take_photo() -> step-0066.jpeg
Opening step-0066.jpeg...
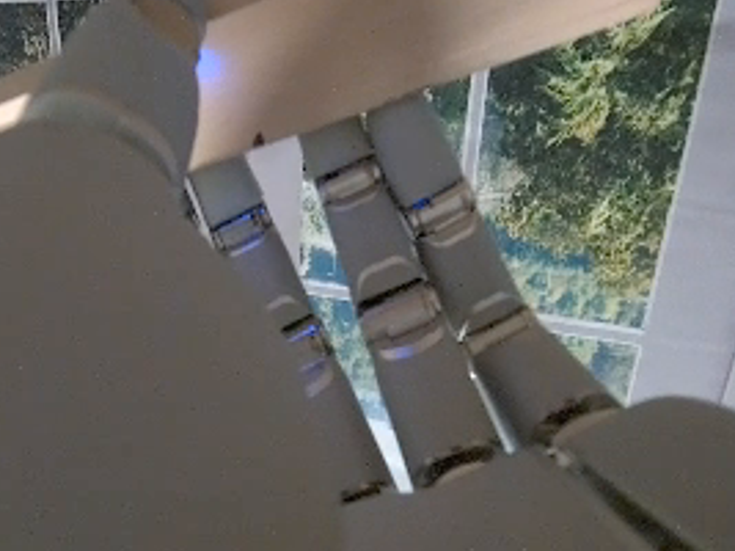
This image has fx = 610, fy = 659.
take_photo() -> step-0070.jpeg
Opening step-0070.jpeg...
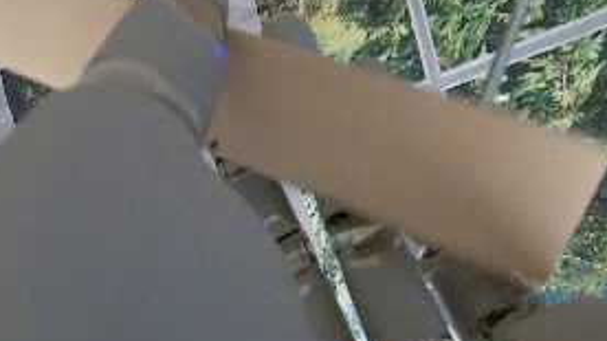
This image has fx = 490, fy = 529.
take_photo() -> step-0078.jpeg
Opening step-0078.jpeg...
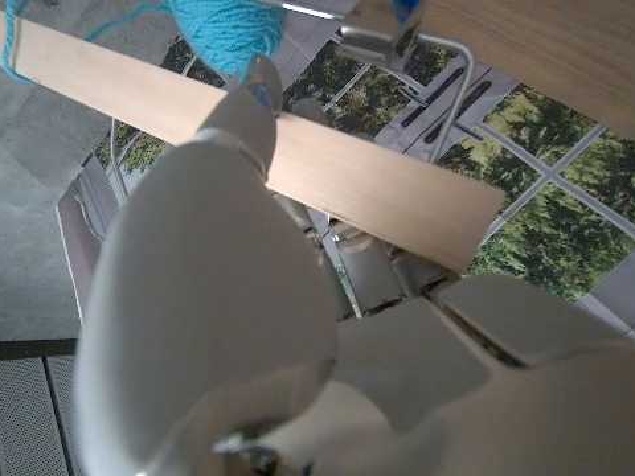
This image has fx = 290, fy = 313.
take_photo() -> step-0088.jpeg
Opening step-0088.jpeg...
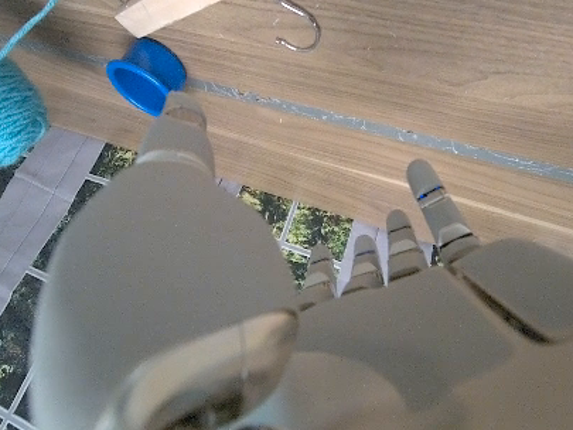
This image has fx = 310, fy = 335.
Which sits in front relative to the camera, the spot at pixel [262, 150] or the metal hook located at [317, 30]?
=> The metal hook located at [317, 30]
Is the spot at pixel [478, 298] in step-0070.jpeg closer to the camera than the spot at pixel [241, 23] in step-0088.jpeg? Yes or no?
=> Yes
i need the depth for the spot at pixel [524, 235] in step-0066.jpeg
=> ~43.3 cm
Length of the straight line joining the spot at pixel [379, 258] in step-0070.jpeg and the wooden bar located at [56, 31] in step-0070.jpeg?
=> ~11.7 cm
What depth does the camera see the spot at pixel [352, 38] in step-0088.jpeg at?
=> ~25.9 cm
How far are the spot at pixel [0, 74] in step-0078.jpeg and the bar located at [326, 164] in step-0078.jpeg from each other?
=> ~95.6 cm
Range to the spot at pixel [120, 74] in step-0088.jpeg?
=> ~35.8 cm
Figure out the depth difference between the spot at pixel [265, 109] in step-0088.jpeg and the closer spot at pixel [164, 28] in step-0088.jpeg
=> ~5.8 cm
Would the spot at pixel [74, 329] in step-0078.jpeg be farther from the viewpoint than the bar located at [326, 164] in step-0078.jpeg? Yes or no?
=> Yes
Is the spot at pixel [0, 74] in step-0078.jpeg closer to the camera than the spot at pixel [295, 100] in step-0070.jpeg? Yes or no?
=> No
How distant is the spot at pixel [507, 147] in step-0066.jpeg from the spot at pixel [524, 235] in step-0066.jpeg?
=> ~5.3 cm
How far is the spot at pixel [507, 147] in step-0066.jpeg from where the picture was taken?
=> ~42.4 cm
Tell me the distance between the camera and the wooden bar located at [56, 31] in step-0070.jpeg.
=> ~15.3 cm
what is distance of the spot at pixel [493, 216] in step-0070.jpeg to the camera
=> ~12.0 cm
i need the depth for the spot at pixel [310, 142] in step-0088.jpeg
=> ~41.6 cm
